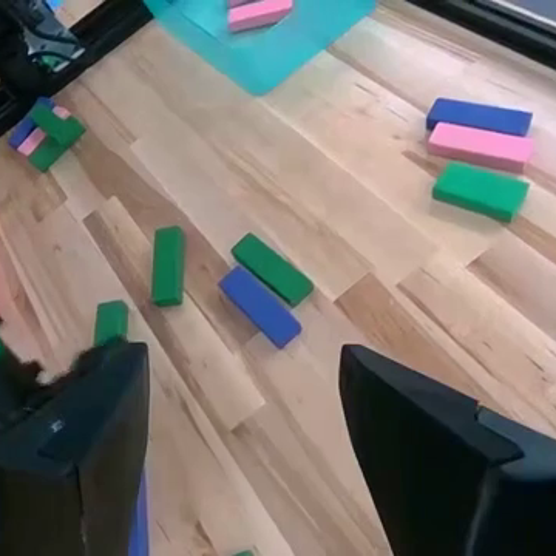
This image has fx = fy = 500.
Q1. How far is the blue block at [249, 294] from me, looking through this camera?
[A] 16 in
[B] 7 in
A1. [A]

Q2. Before I pick it up, is the green block at [485, 192] wider than 0.79 in?
[A] Yes
[B] No
A2. [A]

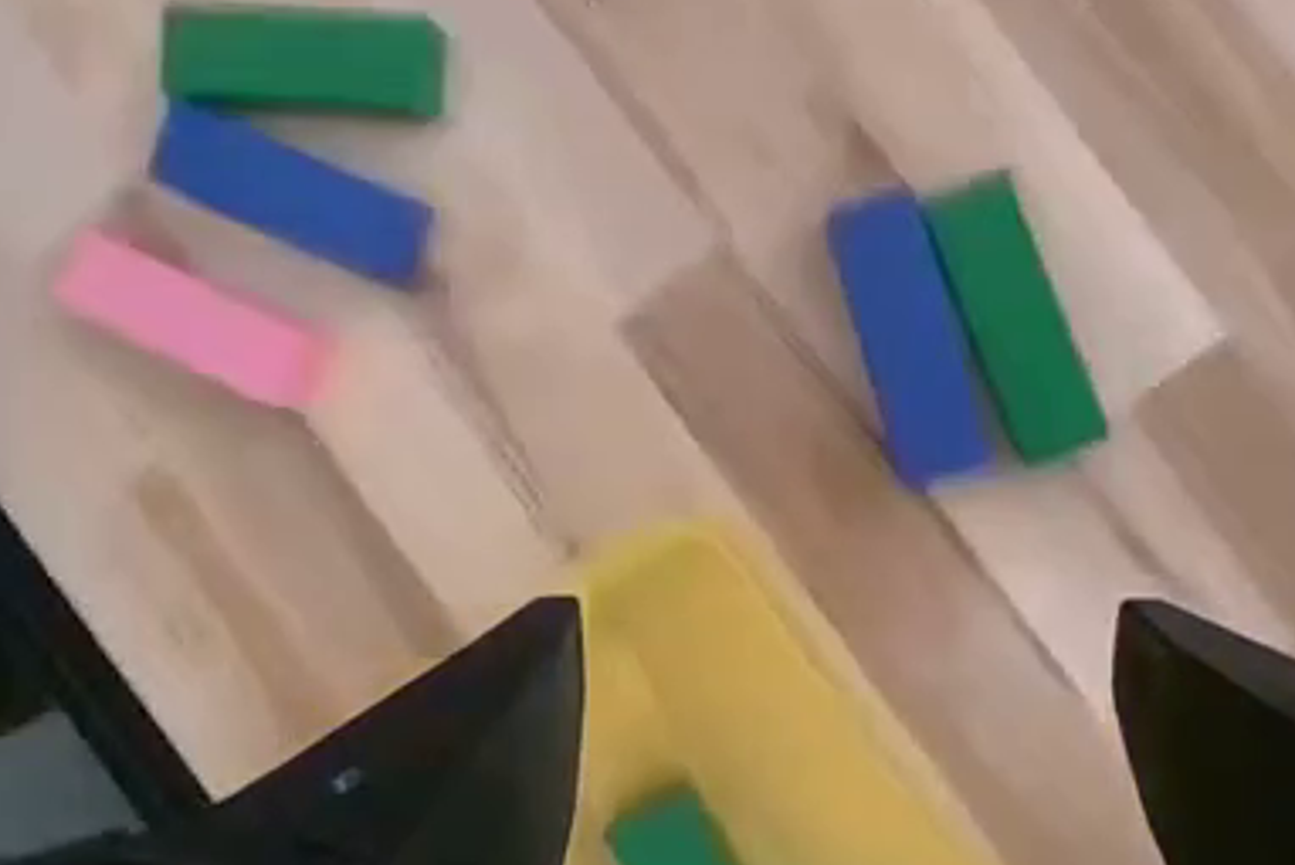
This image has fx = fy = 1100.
Q3. How far is the blue block at [222, 164] from me, looking through this camera?
[A] 5 in
[B] 8 in
[C] 12 in
[D] 18 in
A3. [C]

Q4. Before I pick it up, is the blue block at [222, 164] wider than 2 in?
[A] Yes
[B] No
A4. [B]

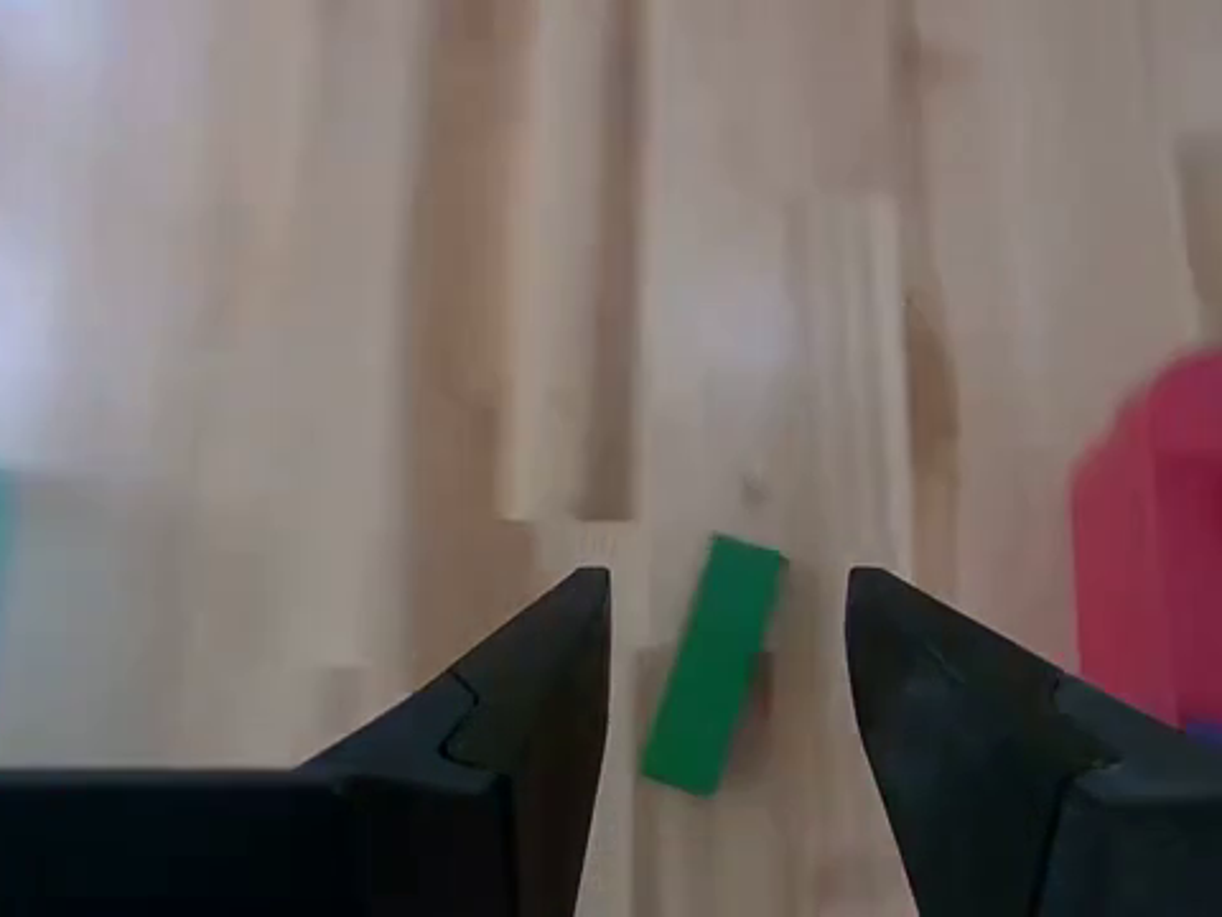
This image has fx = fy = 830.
Q5. How far is the green block at [703, 699] from me, looking through this camera?
[A] 2 in
[B] 1 in
[C] 10 in
[D] 5 in
A5. [C]

